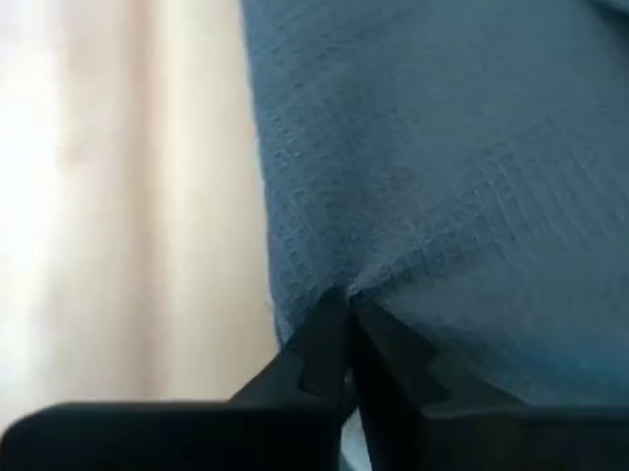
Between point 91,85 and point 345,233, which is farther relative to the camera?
point 91,85

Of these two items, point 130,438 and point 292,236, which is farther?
point 292,236

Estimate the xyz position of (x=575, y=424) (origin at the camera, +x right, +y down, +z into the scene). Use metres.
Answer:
(0.021, 0.016, 0.035)

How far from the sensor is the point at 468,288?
0.101 m

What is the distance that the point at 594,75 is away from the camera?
0.332 ft

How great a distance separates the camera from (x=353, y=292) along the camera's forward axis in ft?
0.344

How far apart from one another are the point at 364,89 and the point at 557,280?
0.067 meters

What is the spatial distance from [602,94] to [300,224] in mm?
79

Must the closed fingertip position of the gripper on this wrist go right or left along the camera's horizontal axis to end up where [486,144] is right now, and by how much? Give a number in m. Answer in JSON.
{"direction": "right", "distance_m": 0.034}

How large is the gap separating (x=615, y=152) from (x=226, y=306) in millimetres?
103

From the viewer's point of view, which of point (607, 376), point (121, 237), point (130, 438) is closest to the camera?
point (130, 438)

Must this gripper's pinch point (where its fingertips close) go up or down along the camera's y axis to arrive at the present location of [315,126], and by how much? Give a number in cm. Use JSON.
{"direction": "up", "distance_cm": 4.8}

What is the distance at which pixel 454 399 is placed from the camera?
0.191 feet

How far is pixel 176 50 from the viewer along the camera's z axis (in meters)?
0.127

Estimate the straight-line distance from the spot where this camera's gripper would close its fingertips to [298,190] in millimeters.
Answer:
34

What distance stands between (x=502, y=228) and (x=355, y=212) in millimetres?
35

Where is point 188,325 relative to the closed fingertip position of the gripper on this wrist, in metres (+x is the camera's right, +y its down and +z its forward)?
(-0.044, 0.006, 0.008)

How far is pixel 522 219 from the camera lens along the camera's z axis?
101mm

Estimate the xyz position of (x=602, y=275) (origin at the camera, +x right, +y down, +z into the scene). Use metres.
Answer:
(0.065, 0.009, 0.097)

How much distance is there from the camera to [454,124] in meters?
0.107

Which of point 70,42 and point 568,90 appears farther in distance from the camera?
point 70,42

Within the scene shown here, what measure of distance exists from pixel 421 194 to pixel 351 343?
1.69 inches

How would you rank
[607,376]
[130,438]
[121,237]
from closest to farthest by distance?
[130,438], [607,376], [121,237]

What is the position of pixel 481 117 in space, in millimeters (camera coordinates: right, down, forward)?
(41, -29, 106)

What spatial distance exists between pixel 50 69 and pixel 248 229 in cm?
8.8

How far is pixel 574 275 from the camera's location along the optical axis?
0.321ft

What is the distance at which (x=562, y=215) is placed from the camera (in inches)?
3.93
